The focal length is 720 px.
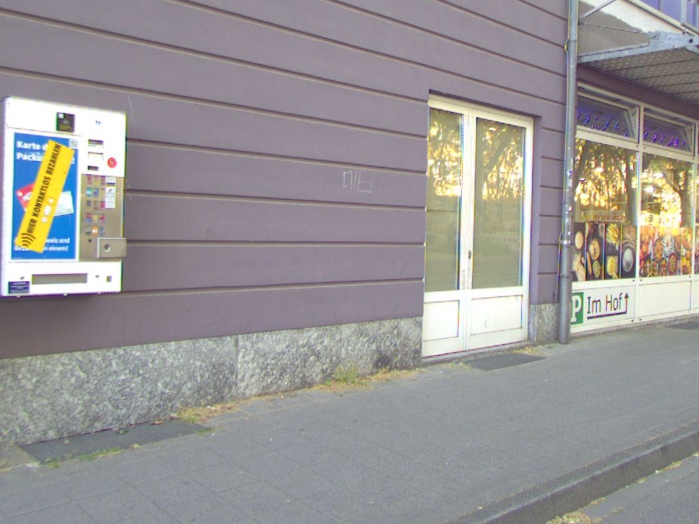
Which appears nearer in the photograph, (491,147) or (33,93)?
(33,93)

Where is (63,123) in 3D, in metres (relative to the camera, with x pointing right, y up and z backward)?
(-1.57, 0.73, -3.89)

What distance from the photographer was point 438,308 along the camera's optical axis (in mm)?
6924

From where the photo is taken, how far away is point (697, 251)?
11260 millimetres

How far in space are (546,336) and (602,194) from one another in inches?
853

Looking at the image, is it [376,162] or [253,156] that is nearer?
[253,156]

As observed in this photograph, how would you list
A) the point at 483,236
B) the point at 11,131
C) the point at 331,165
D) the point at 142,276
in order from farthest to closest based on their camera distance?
the point at 483,236
the point at 331,165
the point at 142,276
the point at 11,131

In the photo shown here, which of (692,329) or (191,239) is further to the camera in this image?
(692,329)

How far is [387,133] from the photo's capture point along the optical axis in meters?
6.13

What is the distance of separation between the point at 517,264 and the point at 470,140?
5.09ft

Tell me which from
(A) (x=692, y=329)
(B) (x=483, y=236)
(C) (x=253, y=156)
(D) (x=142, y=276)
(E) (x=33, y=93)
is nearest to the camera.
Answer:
(E) (x=33, y=93)

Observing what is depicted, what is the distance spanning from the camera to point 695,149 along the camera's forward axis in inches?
438

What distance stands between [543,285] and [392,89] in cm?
306

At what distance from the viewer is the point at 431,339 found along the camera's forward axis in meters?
6.85

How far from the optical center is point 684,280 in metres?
10.9

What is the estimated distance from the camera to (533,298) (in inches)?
316

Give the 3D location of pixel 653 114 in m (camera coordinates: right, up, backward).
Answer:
(4.51, 2.11, -10.60)

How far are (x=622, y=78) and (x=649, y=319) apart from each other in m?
3.21

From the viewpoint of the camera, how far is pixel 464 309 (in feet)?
23.6

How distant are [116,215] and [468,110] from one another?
402cm

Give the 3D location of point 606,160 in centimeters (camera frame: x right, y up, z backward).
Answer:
(643, 245, -1790)

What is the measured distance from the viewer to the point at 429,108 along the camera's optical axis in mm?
6454

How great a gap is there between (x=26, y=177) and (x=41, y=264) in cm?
46
